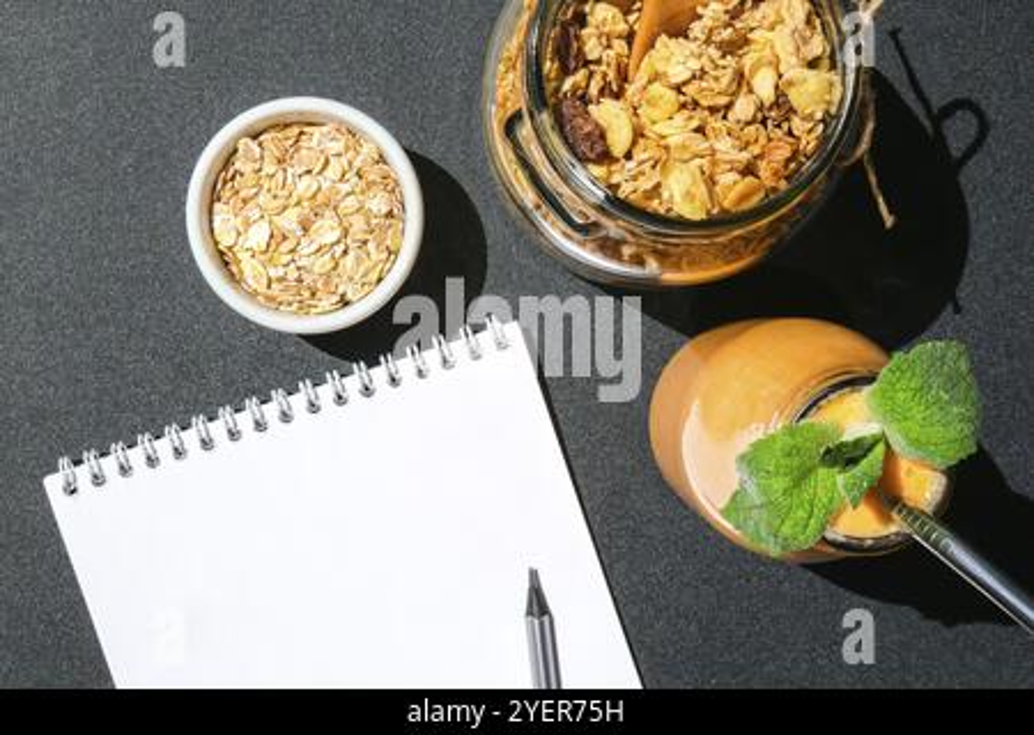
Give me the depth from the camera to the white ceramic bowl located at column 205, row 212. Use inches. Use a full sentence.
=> The depth of the white ceramic bowl located at column 205, row 212 is 23.4 in.
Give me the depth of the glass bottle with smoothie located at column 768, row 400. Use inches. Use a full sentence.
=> The depth of the glass bottle with smoothie located at column 768, row 400 is 21.9 in.
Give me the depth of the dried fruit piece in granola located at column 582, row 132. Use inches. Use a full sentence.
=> The depth of the dried fruit piece in granola located at column 582, row 132 is 21.8 in.
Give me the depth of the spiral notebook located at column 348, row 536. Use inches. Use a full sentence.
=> The depth of the spiral notebook located at column 348, row 536 is 24.6 in.
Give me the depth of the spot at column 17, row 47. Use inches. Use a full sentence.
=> The depth of the spot at column 17, row 47 is 24.5 in.
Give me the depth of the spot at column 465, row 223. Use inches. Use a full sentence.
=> The depth of the spot at column 465, row 223 is 24.5 in.
